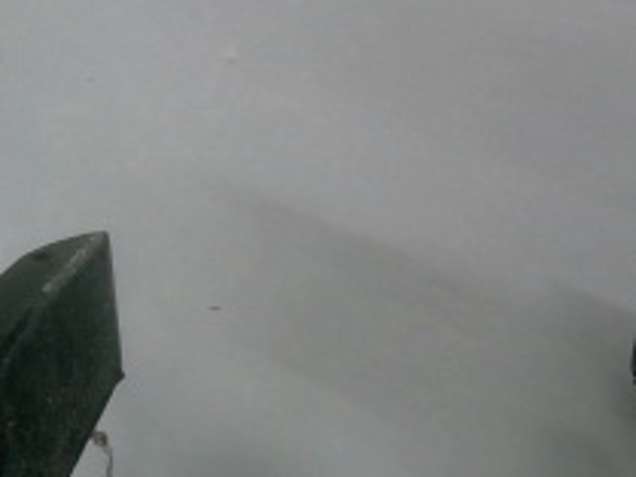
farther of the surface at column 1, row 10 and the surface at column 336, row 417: The surface at column 1, row 10.
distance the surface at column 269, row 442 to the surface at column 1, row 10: 125 mm.
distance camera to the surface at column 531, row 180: 120 mm.
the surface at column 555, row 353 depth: 110 mm.
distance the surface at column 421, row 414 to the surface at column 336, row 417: 15 mm.
